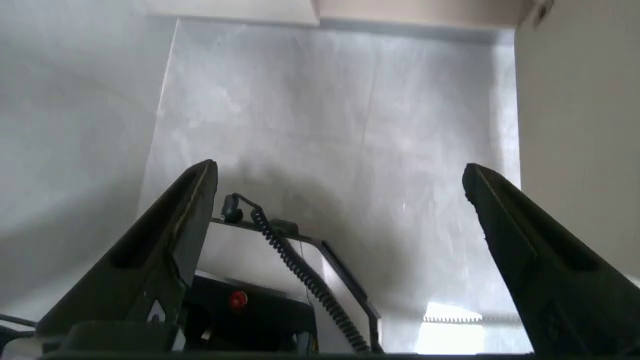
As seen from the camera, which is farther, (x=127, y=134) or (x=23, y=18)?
(x=127, y=134)

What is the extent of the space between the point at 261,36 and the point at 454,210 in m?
0.596

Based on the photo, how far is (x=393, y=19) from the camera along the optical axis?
2.251ft

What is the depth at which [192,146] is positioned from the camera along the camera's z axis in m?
0.815

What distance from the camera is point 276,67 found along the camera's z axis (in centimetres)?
77.8

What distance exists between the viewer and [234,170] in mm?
791

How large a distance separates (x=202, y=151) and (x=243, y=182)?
134mm

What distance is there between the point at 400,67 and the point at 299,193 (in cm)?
35.9

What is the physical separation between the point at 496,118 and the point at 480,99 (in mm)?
51

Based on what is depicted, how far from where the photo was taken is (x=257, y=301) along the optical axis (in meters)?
0.540

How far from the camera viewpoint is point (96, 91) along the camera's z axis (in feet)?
2.191

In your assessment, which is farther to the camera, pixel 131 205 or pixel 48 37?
pixel 131 205

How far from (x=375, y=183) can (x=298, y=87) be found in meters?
0.286

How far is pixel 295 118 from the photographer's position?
2.501ft

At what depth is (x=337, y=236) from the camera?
2.370ft

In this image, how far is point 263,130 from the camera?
0.778 metres

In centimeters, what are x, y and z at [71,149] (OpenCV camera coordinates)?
(-48.9, -5.7, 64.3)

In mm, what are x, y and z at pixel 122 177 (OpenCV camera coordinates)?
(-465, -2, 772)

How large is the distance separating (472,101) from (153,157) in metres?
0.764

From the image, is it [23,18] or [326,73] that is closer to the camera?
[23,18]

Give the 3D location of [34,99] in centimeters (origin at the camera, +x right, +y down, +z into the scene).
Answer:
(-49.4, -13.7, 56.5)
